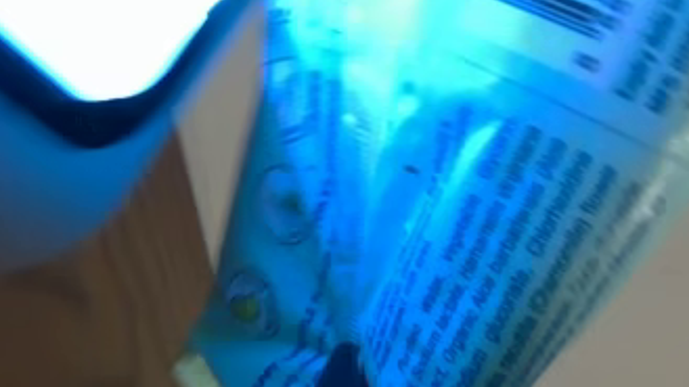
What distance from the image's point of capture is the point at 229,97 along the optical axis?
0.250 metres

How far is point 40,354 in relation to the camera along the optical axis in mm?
230

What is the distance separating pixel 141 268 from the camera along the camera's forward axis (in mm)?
273

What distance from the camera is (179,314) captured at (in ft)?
1.053

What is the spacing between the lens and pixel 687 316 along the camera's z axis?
0.800 feet

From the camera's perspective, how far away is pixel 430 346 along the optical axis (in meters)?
0.067

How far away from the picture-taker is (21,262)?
0.205 meters

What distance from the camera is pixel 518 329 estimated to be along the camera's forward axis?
6.6 cm

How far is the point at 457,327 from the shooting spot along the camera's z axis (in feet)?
0.217
